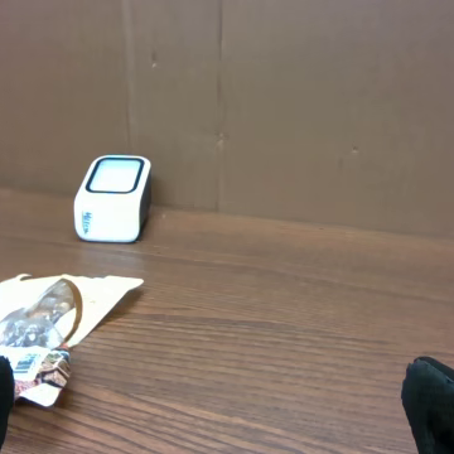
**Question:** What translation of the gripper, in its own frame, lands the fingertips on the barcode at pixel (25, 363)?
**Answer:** left 13.9 centimeters, down 14.9 centimeters, forward 16.0 centimeters

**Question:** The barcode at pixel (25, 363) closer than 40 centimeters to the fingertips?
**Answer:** yes

